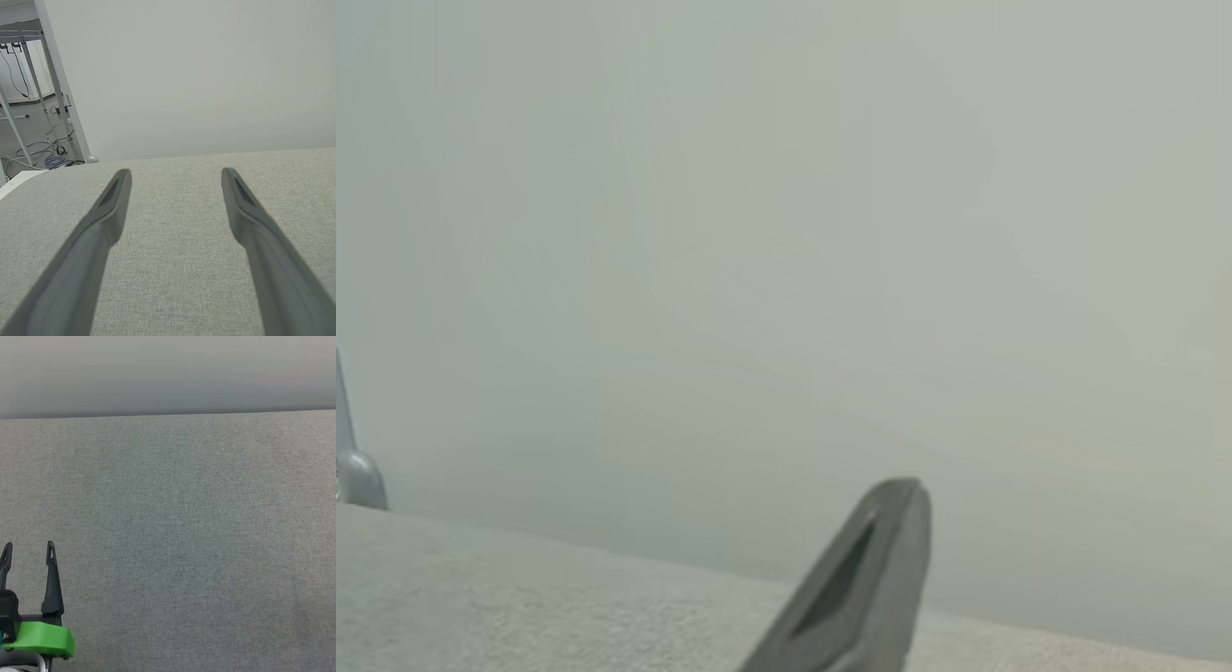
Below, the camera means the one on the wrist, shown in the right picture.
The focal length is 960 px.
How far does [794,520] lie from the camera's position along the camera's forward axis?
0.756m

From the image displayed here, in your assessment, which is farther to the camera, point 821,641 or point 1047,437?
point 1047,437

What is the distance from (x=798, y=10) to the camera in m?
0.642

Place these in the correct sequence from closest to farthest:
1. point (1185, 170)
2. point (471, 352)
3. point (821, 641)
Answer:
point (821, 641) < point (1185, 170) < point (471, 352)

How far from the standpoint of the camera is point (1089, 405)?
1.974 ft

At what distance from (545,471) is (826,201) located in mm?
366

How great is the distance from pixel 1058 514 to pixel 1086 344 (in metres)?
0.126

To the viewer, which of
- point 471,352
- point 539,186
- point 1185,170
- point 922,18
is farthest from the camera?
point 471,352

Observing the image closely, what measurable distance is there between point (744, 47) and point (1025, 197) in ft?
0.686

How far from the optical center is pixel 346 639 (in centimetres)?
46.1

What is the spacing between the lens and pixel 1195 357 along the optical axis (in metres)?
0.555

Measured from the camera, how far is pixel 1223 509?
570mm

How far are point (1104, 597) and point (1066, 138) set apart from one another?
314mm

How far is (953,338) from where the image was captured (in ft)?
2.113

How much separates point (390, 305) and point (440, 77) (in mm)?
206

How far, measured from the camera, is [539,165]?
787mm

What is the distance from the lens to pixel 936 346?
2.141 ft

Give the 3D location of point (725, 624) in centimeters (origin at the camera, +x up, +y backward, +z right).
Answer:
(-13.7, -47.0, -2.7)

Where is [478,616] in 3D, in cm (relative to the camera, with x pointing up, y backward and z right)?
(-12.9, -48.0, -13.4)

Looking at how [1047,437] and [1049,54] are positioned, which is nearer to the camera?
[1049,54]

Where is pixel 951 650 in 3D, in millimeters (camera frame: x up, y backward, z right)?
(-148, -435, 74)

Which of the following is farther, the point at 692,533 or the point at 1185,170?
the point at 692,533

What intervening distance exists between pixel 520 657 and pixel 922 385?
317 mm
